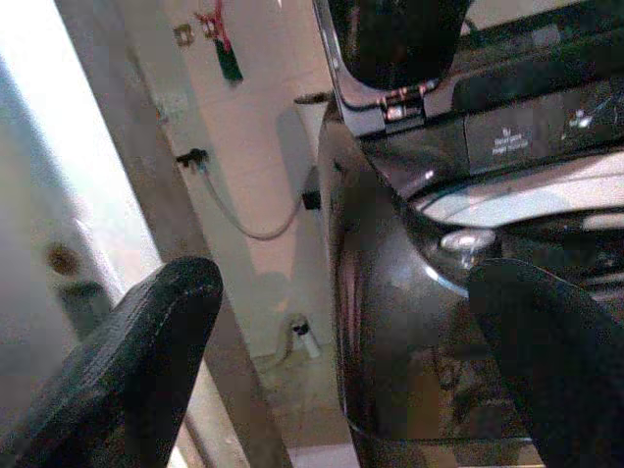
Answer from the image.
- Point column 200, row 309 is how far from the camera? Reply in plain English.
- The distance between the lens and point column 200, row 309 is 8.9 centimetres.
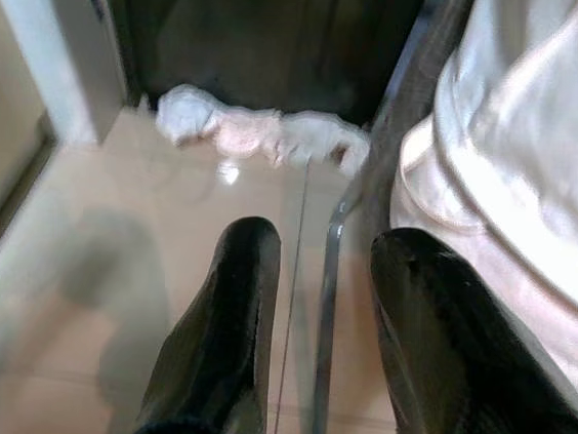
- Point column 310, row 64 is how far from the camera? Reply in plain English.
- The distance between the lens and point column 310, row 64 is 89.7 centimetres.
